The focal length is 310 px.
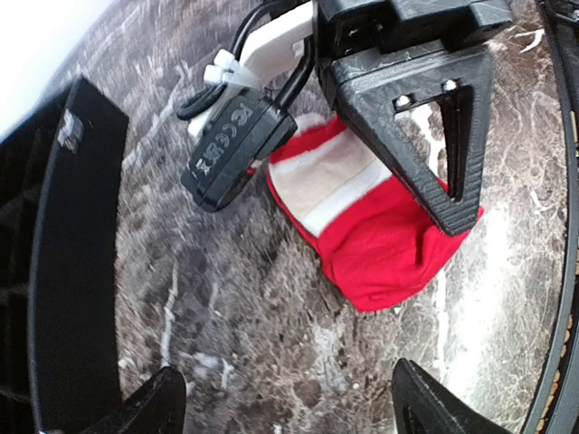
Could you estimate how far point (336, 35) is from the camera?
0.09 m

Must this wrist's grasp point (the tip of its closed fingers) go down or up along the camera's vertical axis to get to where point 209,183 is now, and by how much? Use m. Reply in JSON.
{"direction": "up", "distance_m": 0.068}

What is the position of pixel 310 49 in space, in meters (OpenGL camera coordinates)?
(0.012, 0.070, -0.116)

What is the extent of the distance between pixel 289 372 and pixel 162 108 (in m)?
0.25

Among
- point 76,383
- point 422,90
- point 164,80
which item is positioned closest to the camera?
point 422,90

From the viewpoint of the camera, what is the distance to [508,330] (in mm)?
132

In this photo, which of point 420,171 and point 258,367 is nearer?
point 420,171

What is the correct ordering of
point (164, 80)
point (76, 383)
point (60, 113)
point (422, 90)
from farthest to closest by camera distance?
point (164, 80), point (60, 113), point (76, 383), point (422, 90)

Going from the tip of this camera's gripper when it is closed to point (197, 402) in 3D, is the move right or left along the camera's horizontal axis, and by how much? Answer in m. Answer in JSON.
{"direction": "left", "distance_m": 0.055}

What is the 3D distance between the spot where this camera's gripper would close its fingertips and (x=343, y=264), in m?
0.07

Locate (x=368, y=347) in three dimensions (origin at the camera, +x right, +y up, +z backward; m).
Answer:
(0.047, -0.070, -0.154)

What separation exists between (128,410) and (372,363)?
5.04 inches

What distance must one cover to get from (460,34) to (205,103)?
0.318ft

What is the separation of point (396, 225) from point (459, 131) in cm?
5.7

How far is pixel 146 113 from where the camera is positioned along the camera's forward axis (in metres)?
0.27

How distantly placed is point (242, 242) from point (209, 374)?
0.09 metres

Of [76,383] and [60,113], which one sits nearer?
[76,383]

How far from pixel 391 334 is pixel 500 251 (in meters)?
0.08

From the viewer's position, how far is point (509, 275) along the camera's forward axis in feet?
0.47

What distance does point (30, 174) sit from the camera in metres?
0.22

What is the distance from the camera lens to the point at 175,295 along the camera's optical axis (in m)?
0.20

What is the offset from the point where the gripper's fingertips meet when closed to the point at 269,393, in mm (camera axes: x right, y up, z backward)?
(-10, -47, -67)

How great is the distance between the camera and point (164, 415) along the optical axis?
7.5cm

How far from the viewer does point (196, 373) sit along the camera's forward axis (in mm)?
174

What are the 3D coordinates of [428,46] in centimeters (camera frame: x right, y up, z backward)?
(5.3, 6.2, -9.1)

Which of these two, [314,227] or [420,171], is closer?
[420,171]

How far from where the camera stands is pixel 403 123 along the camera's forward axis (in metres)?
0.19
